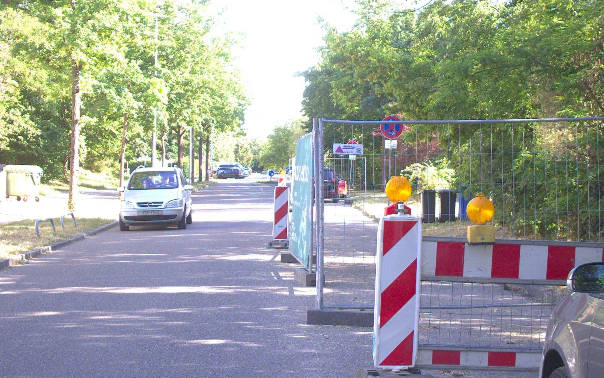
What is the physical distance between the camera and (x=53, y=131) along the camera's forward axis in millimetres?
65639

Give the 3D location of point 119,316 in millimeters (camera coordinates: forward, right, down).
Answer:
(11201, -1881, 1355)

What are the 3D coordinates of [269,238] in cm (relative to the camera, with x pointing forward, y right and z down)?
(2300, -64, 113)

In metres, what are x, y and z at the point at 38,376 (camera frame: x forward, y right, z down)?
(7.93, -1.93, 1.40)

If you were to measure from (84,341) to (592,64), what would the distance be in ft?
29.2

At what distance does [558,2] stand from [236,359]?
11468mm

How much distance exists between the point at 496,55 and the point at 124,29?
16.3m

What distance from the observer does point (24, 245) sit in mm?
19275

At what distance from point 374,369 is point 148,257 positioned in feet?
35.8

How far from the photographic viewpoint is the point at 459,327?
10.7 metres

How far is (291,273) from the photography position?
51.0 feet

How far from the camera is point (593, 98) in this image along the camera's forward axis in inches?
630

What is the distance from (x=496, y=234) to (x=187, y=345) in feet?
44.9

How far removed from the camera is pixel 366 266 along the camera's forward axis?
1714 cm

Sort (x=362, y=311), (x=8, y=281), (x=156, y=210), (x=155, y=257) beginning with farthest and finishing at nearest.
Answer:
(x=156, y=210) > (x=155, y=257) > (x=8, y=281) > (x=362, y=311)

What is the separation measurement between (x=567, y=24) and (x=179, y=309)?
21.3ft

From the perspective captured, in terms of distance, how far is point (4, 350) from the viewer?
920cm

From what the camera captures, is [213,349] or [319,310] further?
[319,310]

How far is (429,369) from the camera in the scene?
7553 millimetres

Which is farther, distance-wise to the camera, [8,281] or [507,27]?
[507,27]

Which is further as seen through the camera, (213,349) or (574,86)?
(574,86)

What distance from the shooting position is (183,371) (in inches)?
317

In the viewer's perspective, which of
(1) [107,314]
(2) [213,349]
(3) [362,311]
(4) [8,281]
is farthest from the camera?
(4) [8,281]
